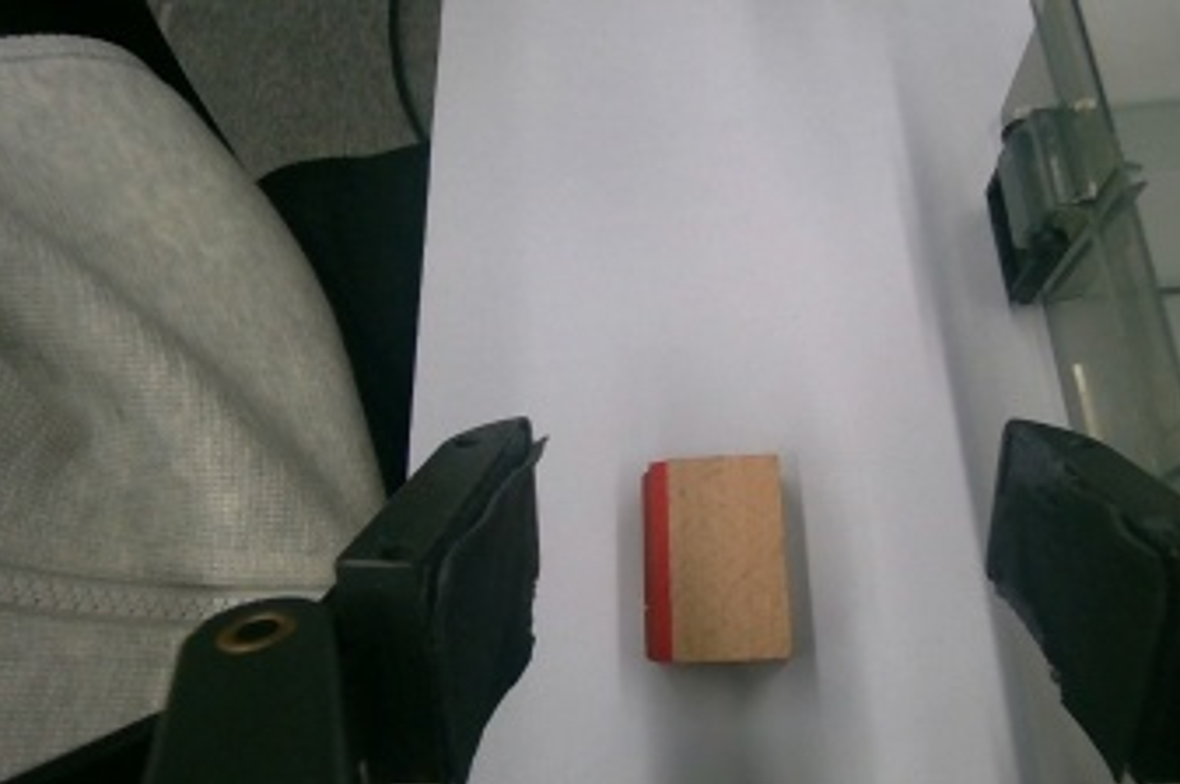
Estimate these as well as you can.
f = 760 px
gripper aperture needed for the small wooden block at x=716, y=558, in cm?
2.4 cm.

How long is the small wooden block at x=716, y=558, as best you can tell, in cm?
3.5 cm.

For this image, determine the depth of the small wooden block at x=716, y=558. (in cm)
13.1 cm.

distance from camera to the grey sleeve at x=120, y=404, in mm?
182 mm.

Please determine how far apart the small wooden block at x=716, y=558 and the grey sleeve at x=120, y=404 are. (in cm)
15.4 cm.

